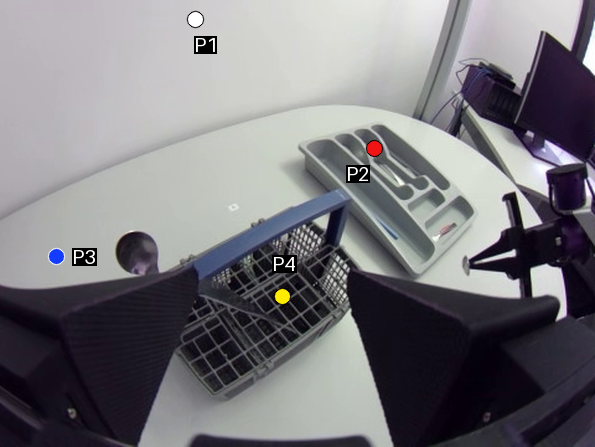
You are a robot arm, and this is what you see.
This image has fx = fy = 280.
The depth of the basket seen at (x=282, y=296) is 30 centimetres.
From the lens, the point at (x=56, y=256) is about 38 centimetres away.
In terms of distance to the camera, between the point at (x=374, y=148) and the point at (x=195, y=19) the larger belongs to the point at (x=374, y=148).
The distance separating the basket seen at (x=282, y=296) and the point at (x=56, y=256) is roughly 44 centimetres.
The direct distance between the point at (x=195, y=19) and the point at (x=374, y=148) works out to 53 centimetres.
